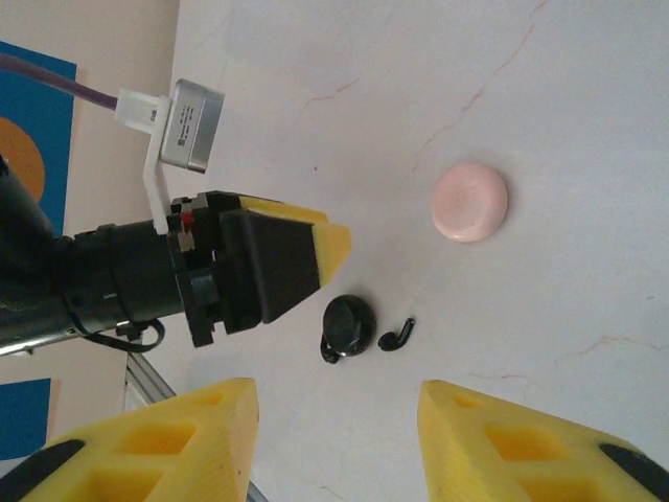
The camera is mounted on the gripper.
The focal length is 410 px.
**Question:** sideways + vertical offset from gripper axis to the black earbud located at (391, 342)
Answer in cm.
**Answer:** 4.0 centimeters right, 12.2 centimeters down

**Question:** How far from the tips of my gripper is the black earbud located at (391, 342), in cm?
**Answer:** 21.3 centimeters

